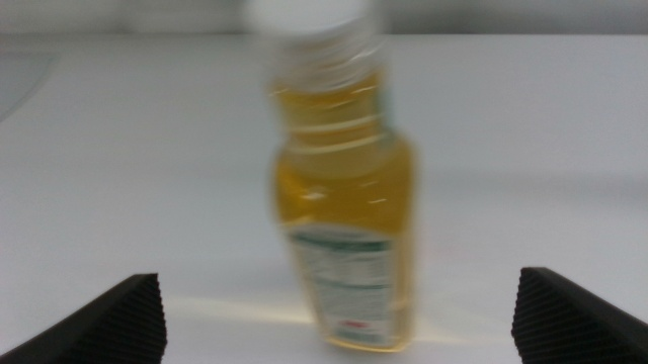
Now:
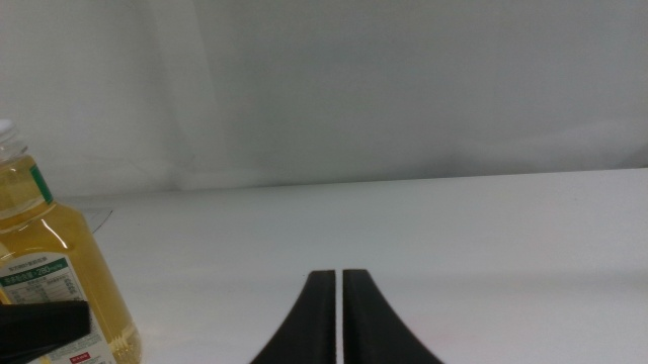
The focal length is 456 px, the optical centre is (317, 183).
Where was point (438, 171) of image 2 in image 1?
[464, 31]
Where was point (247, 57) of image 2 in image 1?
out of view
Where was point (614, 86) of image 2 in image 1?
out of view
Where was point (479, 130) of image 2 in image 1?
out of view
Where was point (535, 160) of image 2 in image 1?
[583, 23]
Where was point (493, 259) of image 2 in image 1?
[519, 156]
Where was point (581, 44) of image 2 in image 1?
out of view
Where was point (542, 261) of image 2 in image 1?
[575, 162]
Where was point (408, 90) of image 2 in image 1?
out of view
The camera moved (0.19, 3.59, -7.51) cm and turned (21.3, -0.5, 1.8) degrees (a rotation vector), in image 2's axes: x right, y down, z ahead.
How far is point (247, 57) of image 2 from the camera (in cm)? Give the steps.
Same point in image 1: out of view, so can't triangulate
Depth ≈ 53.2 cm
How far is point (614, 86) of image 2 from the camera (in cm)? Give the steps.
Same point in image 1: out of view, so can't triangulate
Depth ≈ 49.6 cm
